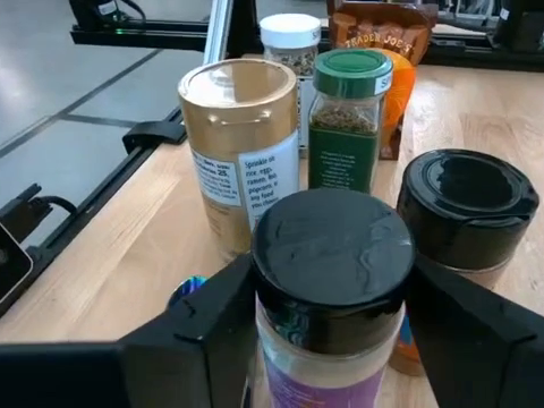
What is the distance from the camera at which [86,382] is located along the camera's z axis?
3.6 cm

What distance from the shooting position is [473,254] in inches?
4.69

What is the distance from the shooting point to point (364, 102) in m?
0.20

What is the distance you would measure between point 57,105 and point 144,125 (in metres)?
2.38

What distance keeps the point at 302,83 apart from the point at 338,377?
0.22 meters

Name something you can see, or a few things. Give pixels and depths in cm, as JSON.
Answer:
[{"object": "garlic powder jar", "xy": [332, 261], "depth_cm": 9.2}]

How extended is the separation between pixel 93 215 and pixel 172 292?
10.4 centimetres

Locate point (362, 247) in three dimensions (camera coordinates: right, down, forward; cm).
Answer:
(2.4, 1.1, 9.5)

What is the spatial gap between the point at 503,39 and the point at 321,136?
1.248 ft

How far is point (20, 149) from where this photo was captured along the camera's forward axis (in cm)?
199.9

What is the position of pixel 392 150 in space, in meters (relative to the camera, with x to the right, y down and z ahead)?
(0.103, -0.046, 0.305)

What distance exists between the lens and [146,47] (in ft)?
1.85

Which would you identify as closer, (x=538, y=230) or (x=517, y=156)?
(x=538, y=230)

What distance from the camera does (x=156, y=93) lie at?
2.41 meters

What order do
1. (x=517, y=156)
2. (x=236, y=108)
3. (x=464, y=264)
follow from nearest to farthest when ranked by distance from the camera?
1. (x=464, y=264)
2. (x=236, y=108)
3. (x=517, y=156)

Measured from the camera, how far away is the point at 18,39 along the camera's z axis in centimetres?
332.3

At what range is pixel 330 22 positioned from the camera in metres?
0.28

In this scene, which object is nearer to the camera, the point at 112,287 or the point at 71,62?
the point at 112,287
